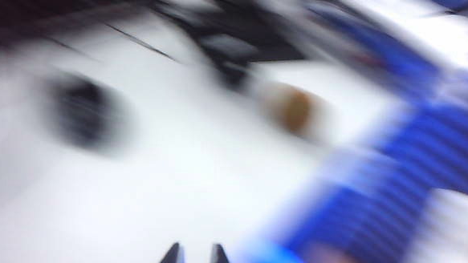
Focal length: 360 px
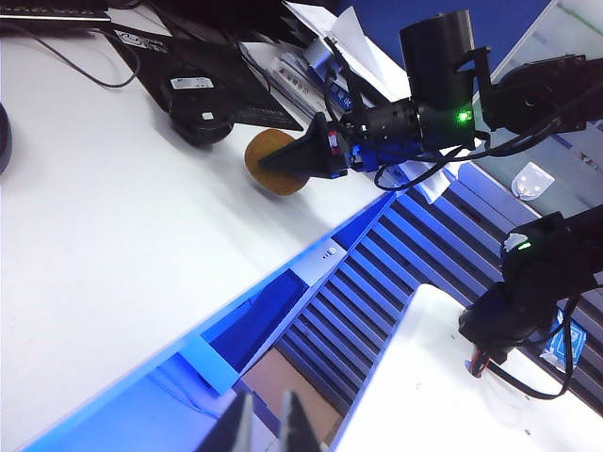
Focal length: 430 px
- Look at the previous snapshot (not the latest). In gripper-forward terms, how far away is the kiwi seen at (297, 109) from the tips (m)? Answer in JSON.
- {"result_m": 0.336}
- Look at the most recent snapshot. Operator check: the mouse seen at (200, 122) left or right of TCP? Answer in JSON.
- {"result": "left"}
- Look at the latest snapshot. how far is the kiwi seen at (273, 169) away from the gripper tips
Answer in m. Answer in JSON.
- {"result_m": 0.334}
